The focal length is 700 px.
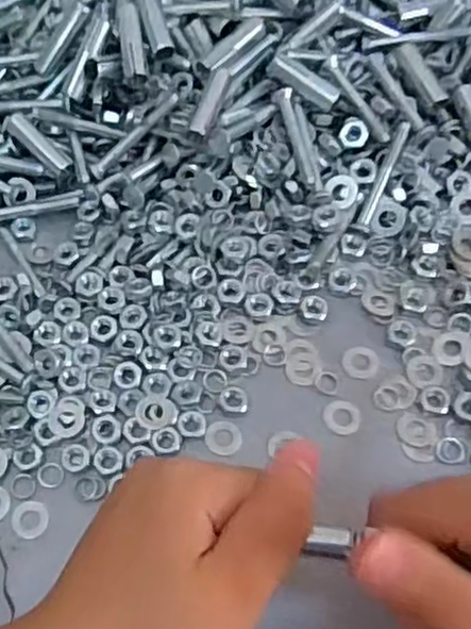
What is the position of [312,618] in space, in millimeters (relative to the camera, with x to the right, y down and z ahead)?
(30, 122, 274)

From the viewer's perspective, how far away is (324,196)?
0.37m

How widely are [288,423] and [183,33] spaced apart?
0.21 metres

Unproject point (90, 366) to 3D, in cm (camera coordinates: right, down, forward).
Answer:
(-6.8, 2.5, 32.1)

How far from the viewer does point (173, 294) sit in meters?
0.34

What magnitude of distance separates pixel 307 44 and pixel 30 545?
0.29m

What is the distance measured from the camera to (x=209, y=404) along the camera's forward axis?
1.042 feet

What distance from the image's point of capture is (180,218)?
359 mm

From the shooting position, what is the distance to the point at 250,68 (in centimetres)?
38.8

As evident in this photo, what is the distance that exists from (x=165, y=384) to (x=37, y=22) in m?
0.23

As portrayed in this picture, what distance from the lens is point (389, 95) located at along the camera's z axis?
39.3cm

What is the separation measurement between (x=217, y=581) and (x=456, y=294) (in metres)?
0.20

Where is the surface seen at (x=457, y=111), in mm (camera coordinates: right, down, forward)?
(107, -98, 394)

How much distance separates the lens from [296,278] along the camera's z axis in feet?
1.16

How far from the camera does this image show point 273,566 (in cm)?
21.0

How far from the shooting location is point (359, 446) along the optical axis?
315 mm
